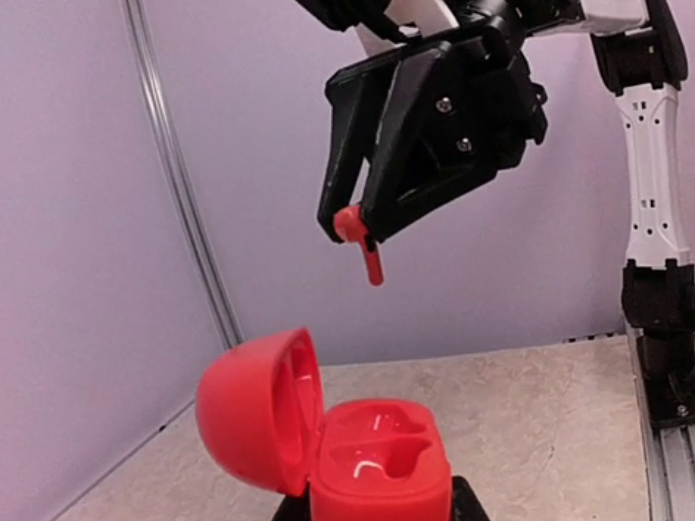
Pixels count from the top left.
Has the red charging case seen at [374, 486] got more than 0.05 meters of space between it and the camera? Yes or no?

yes

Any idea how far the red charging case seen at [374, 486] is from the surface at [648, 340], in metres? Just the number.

0.565

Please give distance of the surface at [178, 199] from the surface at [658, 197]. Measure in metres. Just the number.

0.824

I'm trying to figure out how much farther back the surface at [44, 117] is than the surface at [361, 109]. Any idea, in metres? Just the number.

0.495

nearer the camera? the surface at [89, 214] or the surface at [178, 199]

surface at [89, 214]

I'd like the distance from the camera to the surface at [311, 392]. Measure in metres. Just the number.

0.091

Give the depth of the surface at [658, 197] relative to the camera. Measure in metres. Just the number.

0.451

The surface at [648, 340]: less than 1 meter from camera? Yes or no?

yes

